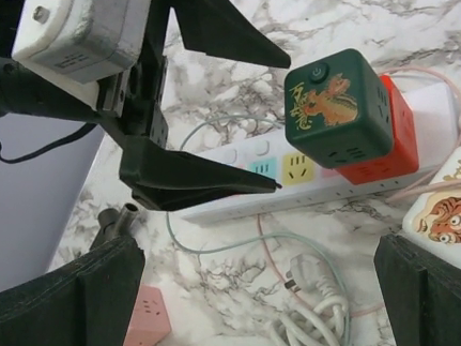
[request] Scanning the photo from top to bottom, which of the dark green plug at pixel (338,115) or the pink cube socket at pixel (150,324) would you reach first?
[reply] the dark green plug
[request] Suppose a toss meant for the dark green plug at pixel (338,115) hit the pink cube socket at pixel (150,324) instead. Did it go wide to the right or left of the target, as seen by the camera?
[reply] left
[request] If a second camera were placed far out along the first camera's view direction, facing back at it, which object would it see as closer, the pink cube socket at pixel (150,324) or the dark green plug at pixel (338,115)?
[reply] the pink cube socket
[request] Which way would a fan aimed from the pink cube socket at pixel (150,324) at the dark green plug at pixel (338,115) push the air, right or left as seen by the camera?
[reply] right
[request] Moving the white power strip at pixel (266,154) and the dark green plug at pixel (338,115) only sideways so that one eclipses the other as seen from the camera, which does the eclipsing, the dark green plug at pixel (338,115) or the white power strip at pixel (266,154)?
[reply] the dark green plug
